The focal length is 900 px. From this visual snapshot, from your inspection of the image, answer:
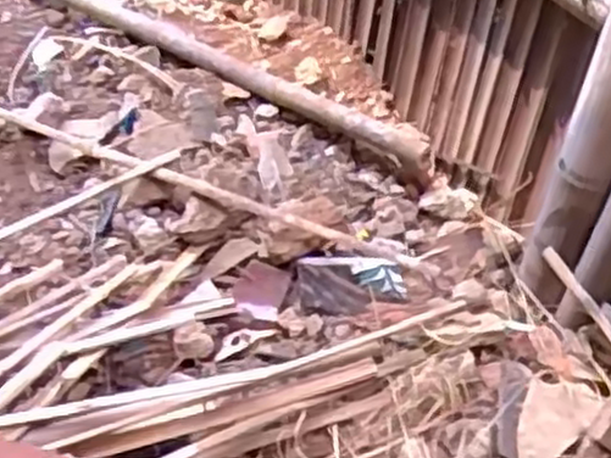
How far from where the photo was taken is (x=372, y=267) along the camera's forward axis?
3.632 ft

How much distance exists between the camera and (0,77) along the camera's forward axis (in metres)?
1.473

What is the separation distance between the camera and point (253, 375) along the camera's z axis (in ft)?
3.261

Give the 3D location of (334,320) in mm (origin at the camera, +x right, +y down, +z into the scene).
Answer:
(36, 111, 1102)

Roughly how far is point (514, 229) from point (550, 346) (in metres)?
0.175

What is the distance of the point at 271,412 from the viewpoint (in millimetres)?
990

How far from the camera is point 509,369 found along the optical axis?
3.363 feet

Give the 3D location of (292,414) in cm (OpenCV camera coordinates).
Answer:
(-1.4, 20.2, 99.6)

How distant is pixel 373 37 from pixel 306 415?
672 mm

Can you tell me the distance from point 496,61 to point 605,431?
0.472 metres

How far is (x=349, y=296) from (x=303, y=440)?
19.6cm

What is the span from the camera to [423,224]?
117.8 cm

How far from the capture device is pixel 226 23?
1.496 meters

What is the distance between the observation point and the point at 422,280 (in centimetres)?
109.9

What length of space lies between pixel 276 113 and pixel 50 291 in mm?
411

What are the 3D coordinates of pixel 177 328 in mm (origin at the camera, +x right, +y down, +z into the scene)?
(-150, 116, 1067)

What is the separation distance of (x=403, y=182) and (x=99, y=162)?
1.411 feet

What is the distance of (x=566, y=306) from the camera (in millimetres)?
1067
